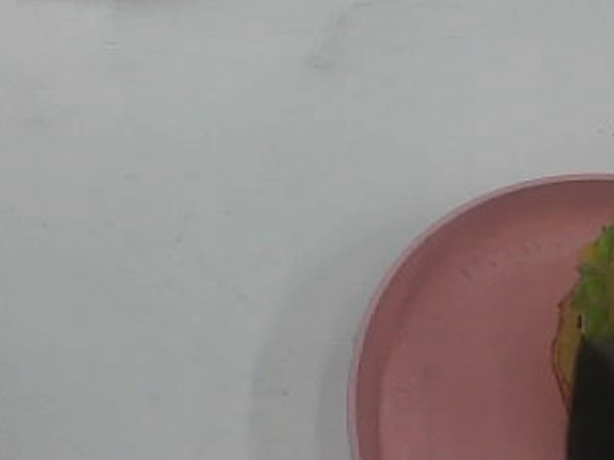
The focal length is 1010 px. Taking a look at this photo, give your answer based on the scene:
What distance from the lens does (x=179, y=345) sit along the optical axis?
1.344 ft

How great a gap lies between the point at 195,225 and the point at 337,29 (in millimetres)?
141

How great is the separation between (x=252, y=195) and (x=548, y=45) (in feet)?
0.57

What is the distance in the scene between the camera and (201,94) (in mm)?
491

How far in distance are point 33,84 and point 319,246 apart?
0.17 metres

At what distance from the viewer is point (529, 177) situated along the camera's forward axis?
458 mm

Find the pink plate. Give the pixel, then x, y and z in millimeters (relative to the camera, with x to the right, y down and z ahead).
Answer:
(465, 408), at (59, 66, 386)

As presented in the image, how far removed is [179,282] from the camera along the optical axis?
42.7 cm

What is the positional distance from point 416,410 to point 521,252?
0.274 ft

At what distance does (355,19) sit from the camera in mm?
521

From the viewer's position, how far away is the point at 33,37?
1.695 ft

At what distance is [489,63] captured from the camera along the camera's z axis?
500mm

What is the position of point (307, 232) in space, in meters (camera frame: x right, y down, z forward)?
(0.000, 0.001, 0.442)

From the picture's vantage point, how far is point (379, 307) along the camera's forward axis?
0.39 metres

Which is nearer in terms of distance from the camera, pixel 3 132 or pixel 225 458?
pixel 225 458

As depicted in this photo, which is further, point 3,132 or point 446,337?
point 3,132

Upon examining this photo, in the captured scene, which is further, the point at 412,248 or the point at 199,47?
the point at 199,47

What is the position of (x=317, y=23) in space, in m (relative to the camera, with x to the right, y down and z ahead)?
(0.005, -0.108, 0.519)
